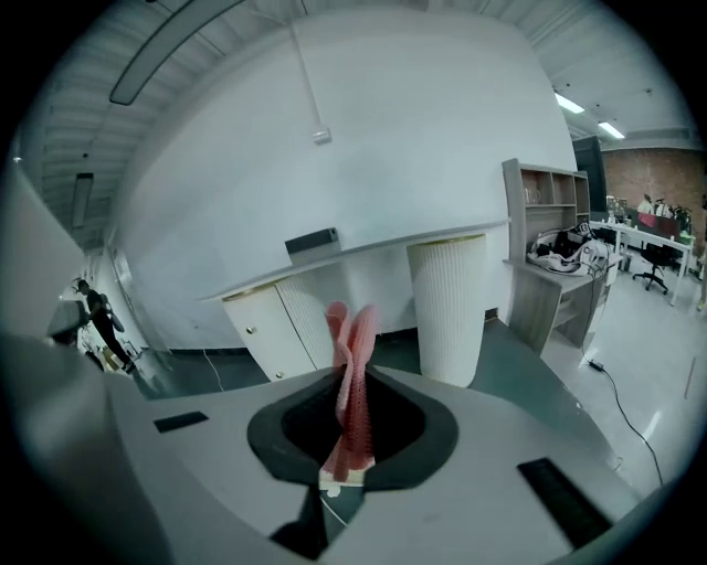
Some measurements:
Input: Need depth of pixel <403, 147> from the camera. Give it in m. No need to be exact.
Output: 0.72 metres
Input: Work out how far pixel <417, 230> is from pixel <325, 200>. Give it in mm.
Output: 530 millimetres
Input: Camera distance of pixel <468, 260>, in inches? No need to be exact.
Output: 17 inches
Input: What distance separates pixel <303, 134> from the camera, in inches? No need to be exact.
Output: 28 inches
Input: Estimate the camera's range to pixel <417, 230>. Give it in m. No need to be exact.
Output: 0.86 metres
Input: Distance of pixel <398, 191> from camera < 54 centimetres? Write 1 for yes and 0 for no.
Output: 0
